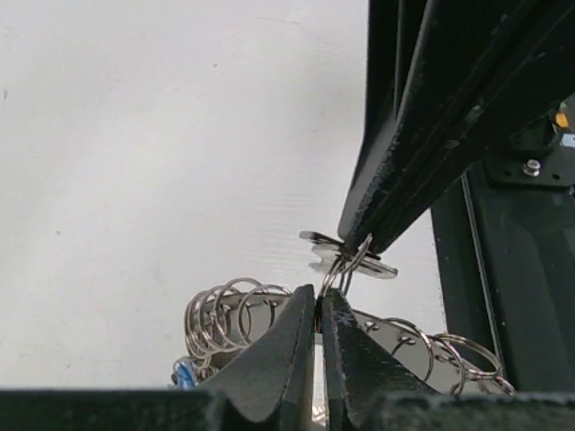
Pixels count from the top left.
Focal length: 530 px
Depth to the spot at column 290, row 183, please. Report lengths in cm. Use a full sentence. The spot at column 290, row 183 is at a depth of 39.9 cm.
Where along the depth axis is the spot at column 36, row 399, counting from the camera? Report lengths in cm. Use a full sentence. The spot at column 36, row 399 sits 3.4 cm from the camera.
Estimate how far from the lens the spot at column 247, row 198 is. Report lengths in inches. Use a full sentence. From the viewpoint of this photo, the spot at column 247, row 198 is 15.3 in away.
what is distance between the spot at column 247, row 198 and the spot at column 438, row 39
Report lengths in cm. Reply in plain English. Straight-line distance, the spot at column 247, row 198 to the spot at column 438, row 39: 30.0 cm.
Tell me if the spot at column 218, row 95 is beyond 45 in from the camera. No
